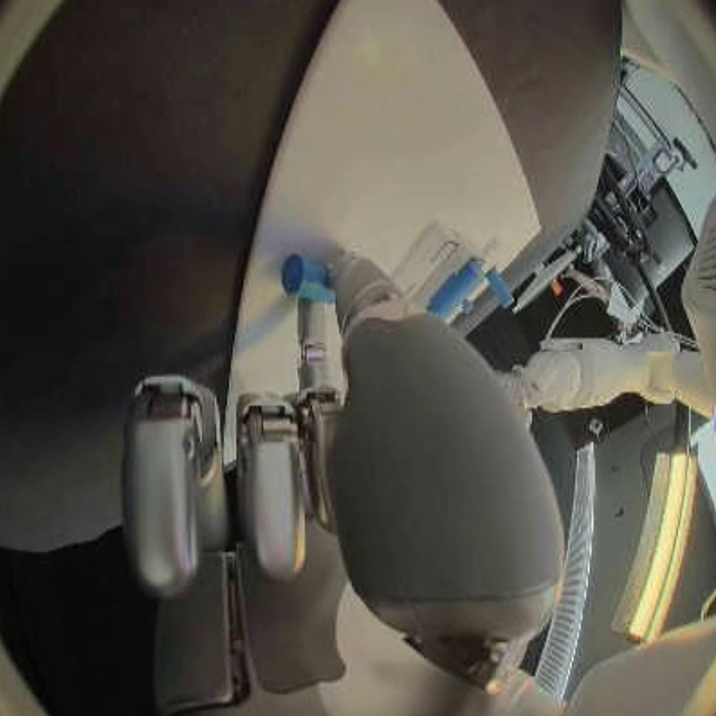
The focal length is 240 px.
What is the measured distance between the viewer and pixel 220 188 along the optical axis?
64 millimetres

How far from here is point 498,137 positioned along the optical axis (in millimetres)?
101

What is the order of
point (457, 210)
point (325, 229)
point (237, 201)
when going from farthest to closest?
point (457, 210) → point (325, 229) → point (237, 201)

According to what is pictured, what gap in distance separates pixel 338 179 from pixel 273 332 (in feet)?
0.260

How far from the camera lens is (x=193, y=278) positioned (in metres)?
0.082

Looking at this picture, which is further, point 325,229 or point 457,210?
point 457,210

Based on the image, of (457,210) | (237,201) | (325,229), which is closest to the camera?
(237,201)

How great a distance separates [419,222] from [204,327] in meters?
0.125

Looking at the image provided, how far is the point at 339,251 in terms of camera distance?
0.117 m

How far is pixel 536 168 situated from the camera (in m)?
0.145

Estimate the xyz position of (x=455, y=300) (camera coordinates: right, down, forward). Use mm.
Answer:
(81, -39, 190)

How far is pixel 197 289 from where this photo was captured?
0.087 meters

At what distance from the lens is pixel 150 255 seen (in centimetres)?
6.3

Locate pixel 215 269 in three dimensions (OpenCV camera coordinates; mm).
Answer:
(-57, -29, 86)

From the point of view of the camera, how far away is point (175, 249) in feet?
0.225

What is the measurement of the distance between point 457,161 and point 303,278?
3.60 inches

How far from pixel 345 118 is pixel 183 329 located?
0.097 m

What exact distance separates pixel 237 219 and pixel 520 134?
0.161 meters

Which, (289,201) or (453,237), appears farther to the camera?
(453,237)

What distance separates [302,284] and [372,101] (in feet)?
0.210

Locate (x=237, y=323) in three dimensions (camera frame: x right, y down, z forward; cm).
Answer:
(-6.2, -1.4, 11.6)

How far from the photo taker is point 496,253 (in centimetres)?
25.1

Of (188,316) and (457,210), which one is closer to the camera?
(188,316)
